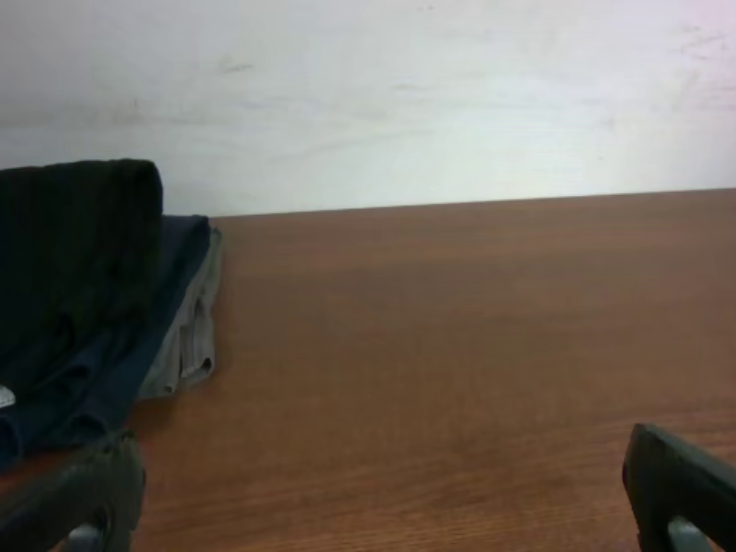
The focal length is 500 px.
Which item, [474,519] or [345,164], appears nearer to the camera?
[474,519]

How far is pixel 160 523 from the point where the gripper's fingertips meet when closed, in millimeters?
229

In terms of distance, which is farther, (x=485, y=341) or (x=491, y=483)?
(x=485, y=341)

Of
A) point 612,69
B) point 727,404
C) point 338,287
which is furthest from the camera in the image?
point 612,69

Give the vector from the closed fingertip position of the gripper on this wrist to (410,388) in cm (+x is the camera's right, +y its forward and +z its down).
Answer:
(2.7, 25.7, 4.6)

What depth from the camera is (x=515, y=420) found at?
0.324m

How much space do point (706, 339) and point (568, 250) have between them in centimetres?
16.9

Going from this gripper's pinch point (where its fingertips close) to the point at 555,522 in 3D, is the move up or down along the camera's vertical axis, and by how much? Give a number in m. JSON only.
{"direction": "down", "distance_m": 0.098}

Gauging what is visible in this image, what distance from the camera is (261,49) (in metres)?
0.522

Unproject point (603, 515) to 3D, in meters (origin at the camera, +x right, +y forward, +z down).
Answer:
(0.128, 0.263, 0.130)

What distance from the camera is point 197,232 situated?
0.459 meters

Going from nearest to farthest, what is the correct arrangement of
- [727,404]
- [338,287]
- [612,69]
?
[727,404] < [338,287] < [612,69]

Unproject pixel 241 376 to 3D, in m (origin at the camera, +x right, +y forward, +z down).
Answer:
(-0.092, 0.368, 0.074)

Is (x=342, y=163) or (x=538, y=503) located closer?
(x=538, y=503)

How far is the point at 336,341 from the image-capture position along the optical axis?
0.402 metres

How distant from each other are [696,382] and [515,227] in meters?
0.273

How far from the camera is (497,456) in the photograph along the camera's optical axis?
0.300m

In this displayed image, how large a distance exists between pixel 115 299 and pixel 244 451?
0.452 ft

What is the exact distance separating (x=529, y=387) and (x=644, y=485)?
10.88 inches

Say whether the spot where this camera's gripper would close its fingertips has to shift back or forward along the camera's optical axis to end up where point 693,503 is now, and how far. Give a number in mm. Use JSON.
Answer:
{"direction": "back", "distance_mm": 22}

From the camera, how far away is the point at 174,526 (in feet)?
0.873

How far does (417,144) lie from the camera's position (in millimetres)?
595

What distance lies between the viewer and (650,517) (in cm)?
8.4

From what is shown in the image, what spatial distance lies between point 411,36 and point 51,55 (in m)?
0.363

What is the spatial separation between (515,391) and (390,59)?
1.253 ft

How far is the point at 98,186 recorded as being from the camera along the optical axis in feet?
1.352

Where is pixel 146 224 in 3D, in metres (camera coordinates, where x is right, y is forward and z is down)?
(-0.187, 0.428, -0.043)
